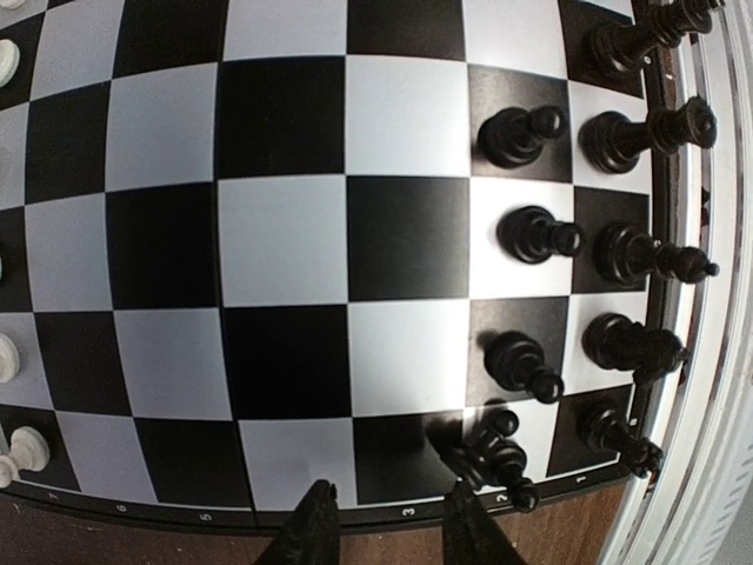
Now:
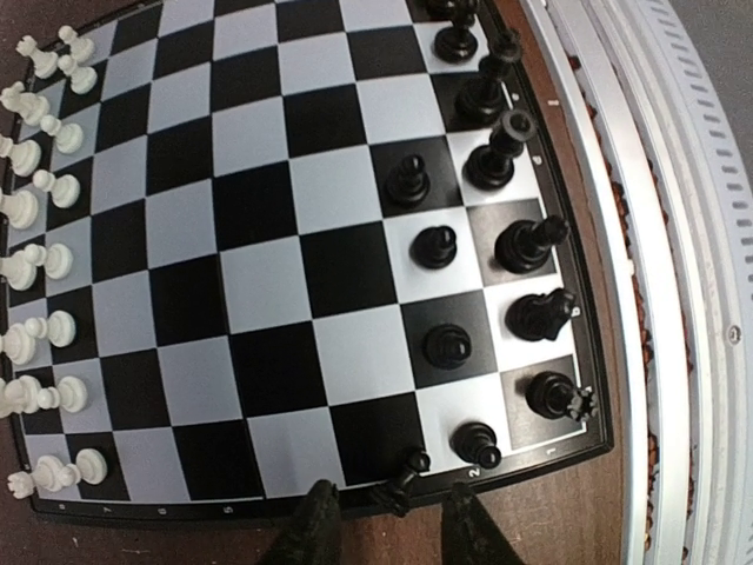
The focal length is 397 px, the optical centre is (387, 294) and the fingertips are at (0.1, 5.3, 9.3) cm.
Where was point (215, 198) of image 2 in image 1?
[221, 95]
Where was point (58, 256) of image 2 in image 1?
out of view
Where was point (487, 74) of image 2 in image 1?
[654, 29]
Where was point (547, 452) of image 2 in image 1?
[577, 480]
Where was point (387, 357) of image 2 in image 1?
[439, 364]
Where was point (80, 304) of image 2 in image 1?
[9, 232]
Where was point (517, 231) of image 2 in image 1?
[631, 237]
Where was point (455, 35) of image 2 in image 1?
out of view
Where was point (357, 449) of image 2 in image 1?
[376, 468]
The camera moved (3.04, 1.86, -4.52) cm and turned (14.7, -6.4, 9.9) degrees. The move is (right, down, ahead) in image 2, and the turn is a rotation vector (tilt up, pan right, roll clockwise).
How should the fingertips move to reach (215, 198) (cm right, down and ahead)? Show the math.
Same point in image 1: (221, 95)
Lens distortion: significant, but it mostly cancels in the depth
Without the rotation = (221, 95) rotated by (-14.7, 6.4, -9.9) degrees = (262, 238)
Shift in x = 262 − 215 = 47 px
Pixels from centre = 262 − 387 = -125 px
Depth = (focal length × move right − pixels from centre × move ahead) / shift = (397 × 3.04 − (-125) × (-4.52)) / 47 = (1206.88 − 565) / 47 = 641.88 / 47 = 13.7 cm
Right of the camera ≈ -6.5 cm
Down from the camera ≈ -3.6 cm
Offset = (right, down, depth) − fingertips = (-6.5, -3.6, 13.7) − (0.1, 5.3, 9.3) = (-6.6, -8.9, 4.4) cm
Would the fingertips close on that exact spot? no
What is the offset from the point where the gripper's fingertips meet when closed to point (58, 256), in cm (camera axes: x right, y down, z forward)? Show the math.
Same point in image 1: out of view, so can't triangulate
Depth ≈ 13.2 cm
Right of the camera ≈ -14.4 cm
Down from the camera ≈ -1.7 cm
Offset = (right, down, depth) − fingertips = (-14.4, -1.7, 13.2) − (0.1, 5.3, 9.3) = (-14.5, -7.0, 3.9) cm
Would the fingertips close on that exact spot? no
